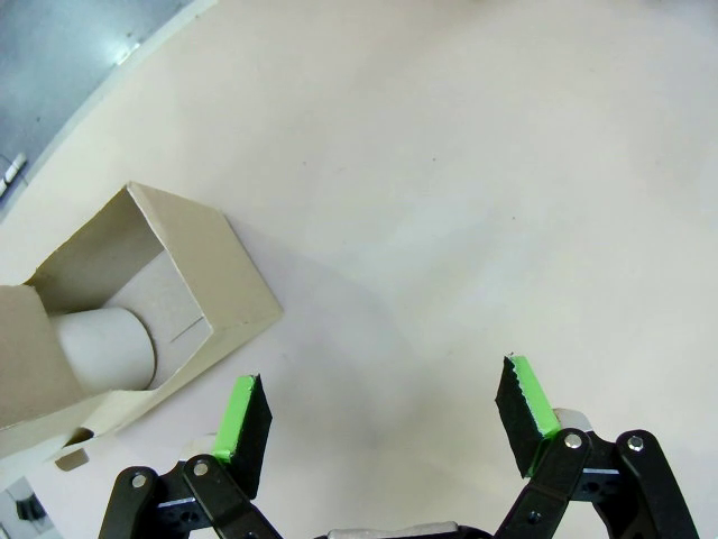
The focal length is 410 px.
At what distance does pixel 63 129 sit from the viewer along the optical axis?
4.462 ft

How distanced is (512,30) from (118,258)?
11.99 inches

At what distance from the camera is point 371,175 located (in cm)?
24.3

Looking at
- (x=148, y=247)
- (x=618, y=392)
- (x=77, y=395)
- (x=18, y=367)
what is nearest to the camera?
(x=18, y=367)

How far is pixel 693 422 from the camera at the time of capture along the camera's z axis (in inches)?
7.90

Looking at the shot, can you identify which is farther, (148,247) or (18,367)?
(148,247)

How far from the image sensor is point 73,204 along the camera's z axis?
279 mm

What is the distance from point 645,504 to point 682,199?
23.8cm

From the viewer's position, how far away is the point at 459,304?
23.1 centimetres

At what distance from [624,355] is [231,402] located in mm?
226

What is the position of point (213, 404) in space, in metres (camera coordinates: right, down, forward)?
(-0.096, 0.086, 0.249)

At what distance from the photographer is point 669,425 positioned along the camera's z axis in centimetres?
20.4

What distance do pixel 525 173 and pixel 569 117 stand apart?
5.3 cm

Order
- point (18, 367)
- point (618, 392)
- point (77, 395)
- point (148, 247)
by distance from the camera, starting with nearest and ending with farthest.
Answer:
point (18, 367), point (77, 395), point (618, 392), point (148, 247)

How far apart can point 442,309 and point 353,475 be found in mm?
117

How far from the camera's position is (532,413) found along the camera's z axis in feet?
0.342

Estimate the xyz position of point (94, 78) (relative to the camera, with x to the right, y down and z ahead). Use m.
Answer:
(-1.142, -0.853, 1.350)

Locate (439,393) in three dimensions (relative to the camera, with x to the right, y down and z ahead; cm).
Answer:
(4.7, 6.9, 22.9)

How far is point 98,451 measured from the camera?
263mm

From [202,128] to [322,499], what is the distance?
26.5 centimetres

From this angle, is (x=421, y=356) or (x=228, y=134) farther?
(x=228, y=134)

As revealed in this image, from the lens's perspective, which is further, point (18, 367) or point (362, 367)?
point (362, 367)

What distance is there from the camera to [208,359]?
20.8 centimetres
